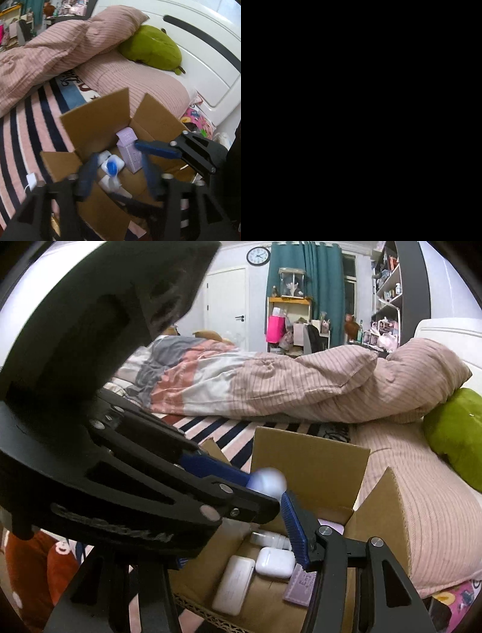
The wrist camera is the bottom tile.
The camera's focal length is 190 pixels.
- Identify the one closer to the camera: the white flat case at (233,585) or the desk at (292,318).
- the white flat case
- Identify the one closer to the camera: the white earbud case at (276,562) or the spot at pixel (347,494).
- the spot at pixel (347,494)
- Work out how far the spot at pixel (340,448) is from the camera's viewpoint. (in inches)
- 6.5 inches
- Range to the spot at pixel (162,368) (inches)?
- 25.2 inches
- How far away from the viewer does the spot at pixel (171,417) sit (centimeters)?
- 57.1 centimeters
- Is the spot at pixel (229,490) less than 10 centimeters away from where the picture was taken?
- yes
